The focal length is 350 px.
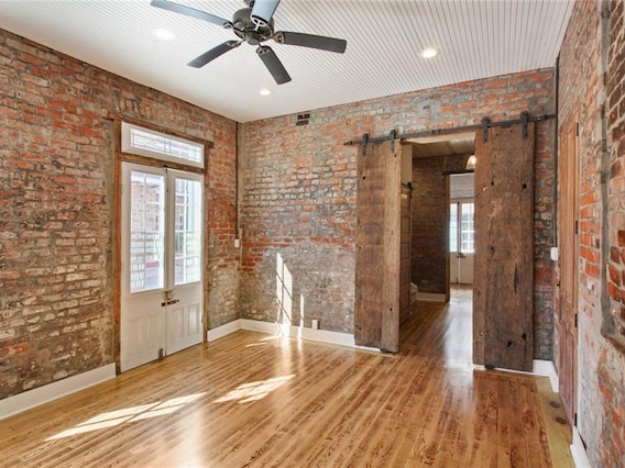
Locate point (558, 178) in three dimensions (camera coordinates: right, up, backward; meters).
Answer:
(2.47, 0.56, -3.51)

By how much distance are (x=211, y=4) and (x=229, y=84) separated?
144 centimetres

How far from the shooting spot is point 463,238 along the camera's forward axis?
974cm

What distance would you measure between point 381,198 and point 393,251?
2.26ft

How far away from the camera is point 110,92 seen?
380cm

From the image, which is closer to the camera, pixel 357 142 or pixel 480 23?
pixel 480 23

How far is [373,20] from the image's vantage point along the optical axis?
113 inches

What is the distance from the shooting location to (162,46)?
3.27 metres

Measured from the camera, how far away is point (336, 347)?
4686 millimetres

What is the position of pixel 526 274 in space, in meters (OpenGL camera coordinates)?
(2.27, -0.43, -3.72)

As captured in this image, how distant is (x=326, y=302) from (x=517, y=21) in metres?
3.71

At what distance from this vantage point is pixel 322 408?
310 centimetres

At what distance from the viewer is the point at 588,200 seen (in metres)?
2.22

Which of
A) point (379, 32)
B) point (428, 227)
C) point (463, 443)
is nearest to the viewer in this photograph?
point (463, 443)

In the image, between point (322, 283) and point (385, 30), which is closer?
point (385, 30)

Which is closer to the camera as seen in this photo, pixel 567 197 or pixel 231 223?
pixel 567 197

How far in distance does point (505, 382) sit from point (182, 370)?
11.3ft

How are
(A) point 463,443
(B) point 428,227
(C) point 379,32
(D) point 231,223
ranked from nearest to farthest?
1. (A) point 463,443
2. (C) point 379,32
3. (D) point 231,223
4. (B) point 428,227

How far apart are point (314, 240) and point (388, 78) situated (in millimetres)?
2291

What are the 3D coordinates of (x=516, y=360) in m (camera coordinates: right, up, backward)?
(2.20, -1.37, -3.77)

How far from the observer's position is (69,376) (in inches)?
135

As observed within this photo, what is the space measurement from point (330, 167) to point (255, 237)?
1.64 meters

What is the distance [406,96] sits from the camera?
4.38 metres
